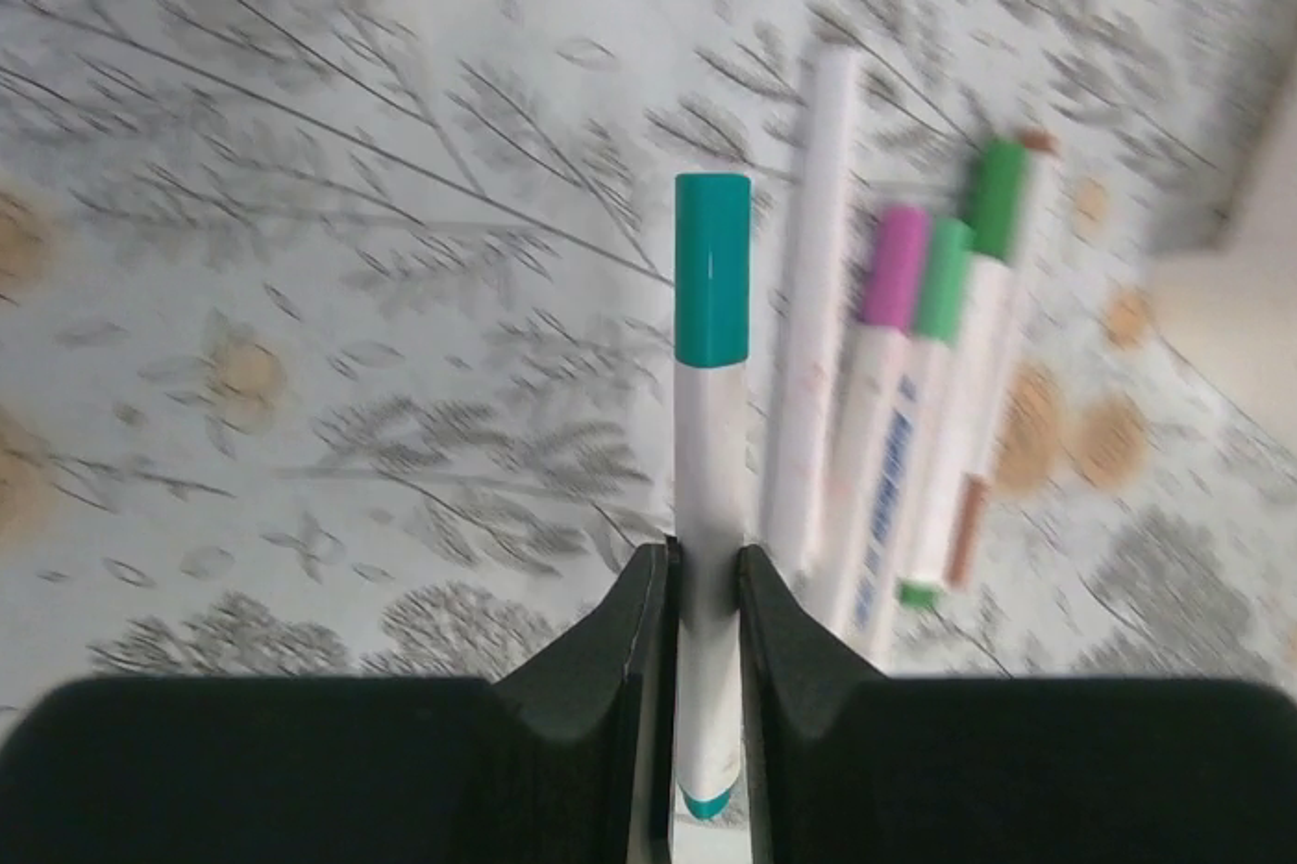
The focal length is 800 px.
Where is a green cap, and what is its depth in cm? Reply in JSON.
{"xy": [940, 304], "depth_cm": 19.8}
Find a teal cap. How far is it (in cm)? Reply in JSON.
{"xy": [711, 193], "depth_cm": 11.9}
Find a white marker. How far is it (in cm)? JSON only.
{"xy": [868, 415], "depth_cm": 19.6}
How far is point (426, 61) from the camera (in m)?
0.15
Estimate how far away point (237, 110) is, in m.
0.14
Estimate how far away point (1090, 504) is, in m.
0.25
